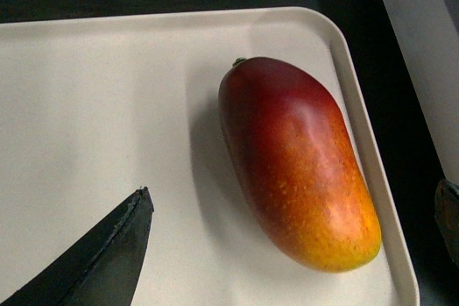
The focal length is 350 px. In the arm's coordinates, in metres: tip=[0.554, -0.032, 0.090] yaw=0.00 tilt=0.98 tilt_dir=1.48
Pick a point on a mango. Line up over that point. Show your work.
Mango: at (297, 161)
Going straight down, the gripper lands at: (264, 224)
Gap right in the picture ≈ 0.013 m
Gap up in the picture ≈ 0.024 m
Picture right, in the arm's axes = (cos(yaw), sin(yaw)) = (cos(0.00), sin(0.00)) = (1.000, 0.000)
Picture up, in the arm's axes = (-sin(yaw), cos(yaw)) = (0.000, 1.000)
Move = gap right · picture right + gap up · picture up = 0.013 · (1.000, 0.000) + 0.024 · (0.000, 1.000) = (0.013, 0.024) m
Goal = tip + move = (0.554, -0.032) + (0.013, 0.024) = (0.567, -0.008) m
Distance to move = √(0.013² + 0.024²) = 0.027 m
Lined up already (within 0.02 m)? 0.027 ≥ 0.02, so no
